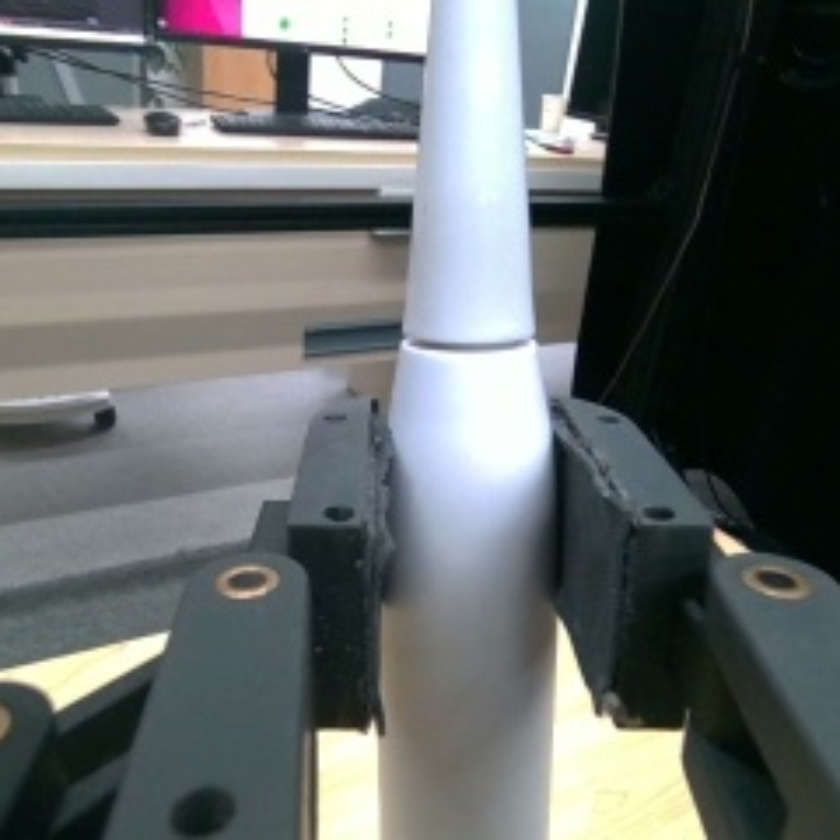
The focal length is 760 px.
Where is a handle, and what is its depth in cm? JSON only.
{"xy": [467, 579], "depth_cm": 9.6}
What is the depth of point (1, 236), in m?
0.86
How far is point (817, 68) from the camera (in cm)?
117.2
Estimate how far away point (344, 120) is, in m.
1.52
